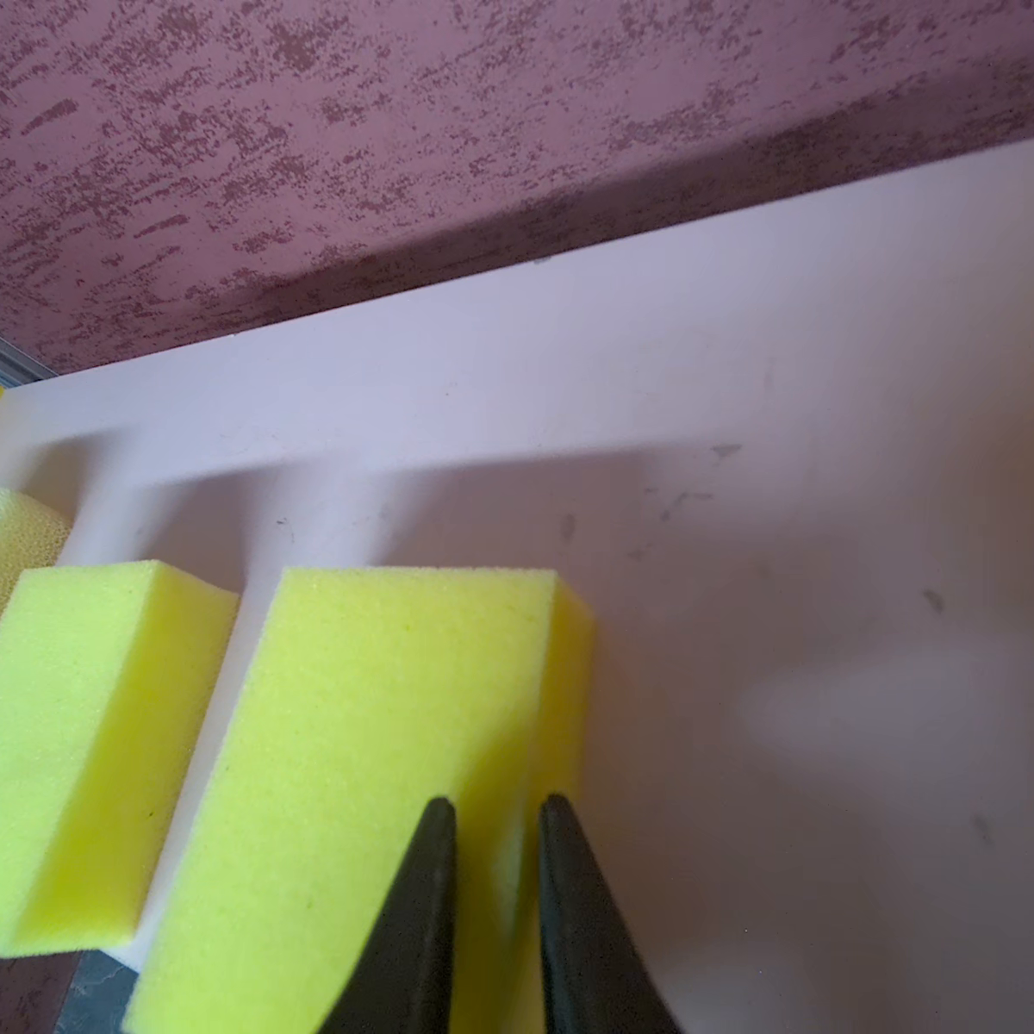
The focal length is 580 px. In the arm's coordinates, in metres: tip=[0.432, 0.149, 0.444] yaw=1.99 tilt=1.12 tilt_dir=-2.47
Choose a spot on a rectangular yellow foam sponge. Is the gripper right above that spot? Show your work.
Rectangular yellow foam sponge: at (20, 852)
Where the gripper would land: (482, 834)
Error right in the image ≈ -0.116 m
Error up in the image ≈ 0.002 m
Image right, in the arm's axes = (cos(yaw), sin(yaw)) = (cos(1.99), sin(1.99)) = (-0.407, 0.913)
Image up, in the arm's axes = (-sin(yaw), cos(yaw)) = (-0.913, -0.407)
Move = error right · image right + error up · image up = -0.116 · (-0.407, 0.913) + 0.002 · (-0.913, -0.407) = (0.045, -0.107) m
New position = tip + move = (0.432, 0.149) + (0.045, -0.107) = (0.477, 0.042) m
Distance to move = √(0.045² + (-0.107)²) = 0.116 m
Lined up (within 0.02 m)? 0.116 ≥ 0.02, so no
